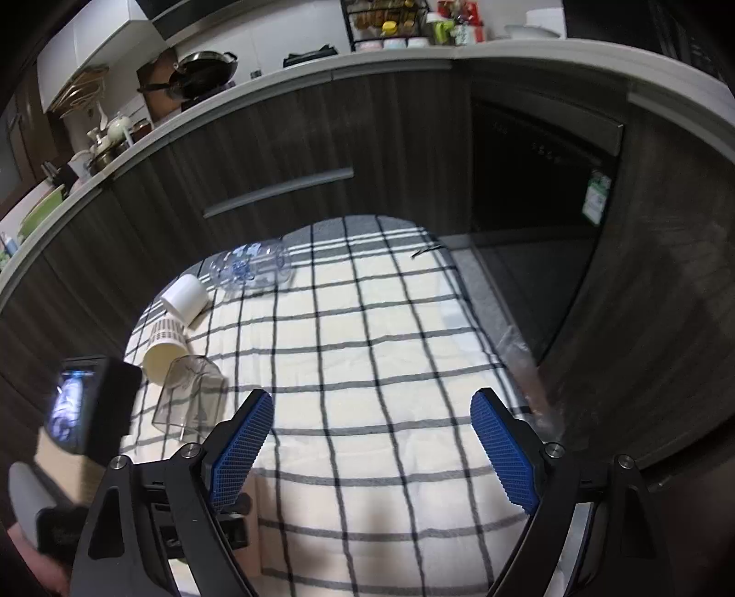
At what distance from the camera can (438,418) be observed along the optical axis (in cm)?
25.2

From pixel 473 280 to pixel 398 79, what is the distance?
2.437 feet

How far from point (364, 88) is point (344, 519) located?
0.975 m

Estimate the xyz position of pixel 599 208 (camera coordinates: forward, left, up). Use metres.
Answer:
(0.311, -0.357, 0.167)

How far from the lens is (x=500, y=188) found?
2.204 ft

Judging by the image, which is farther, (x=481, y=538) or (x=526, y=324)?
(x=526, y=324)

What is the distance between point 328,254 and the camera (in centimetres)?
45.3

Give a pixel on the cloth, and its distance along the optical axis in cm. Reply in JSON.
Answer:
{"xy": [367, 345], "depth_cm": 32.4}

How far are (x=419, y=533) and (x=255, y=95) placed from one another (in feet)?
3.432

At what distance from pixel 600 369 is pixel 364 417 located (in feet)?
1.450

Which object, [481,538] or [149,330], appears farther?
[149,330]

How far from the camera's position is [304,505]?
212 millimetres

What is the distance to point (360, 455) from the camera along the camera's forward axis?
240mm

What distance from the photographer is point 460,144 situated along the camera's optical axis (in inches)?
31.42

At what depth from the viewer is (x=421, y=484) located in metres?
0.212

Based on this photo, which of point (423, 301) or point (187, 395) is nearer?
point (187, 395)

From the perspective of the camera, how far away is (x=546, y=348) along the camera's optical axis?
0.600 metres

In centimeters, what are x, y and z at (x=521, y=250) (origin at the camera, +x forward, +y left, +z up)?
(65.6, -39.4, 16.9)

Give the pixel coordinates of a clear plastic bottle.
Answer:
(252,271)
